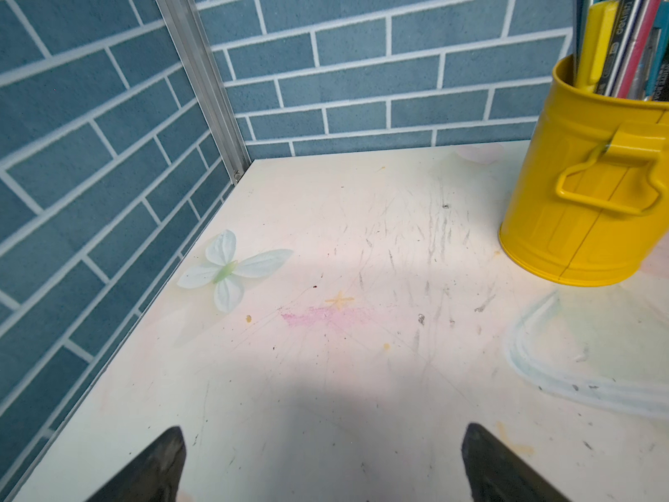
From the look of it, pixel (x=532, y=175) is 7.8 inches from the camera.
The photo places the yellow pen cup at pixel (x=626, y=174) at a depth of 6.1 inches.
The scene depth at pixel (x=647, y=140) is 5.6 inches.
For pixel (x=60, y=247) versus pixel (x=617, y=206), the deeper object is pixel (x=60, y=247).
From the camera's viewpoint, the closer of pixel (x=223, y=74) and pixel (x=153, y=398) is pixel (x=153, y=398).
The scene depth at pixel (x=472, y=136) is 15.7 inches.
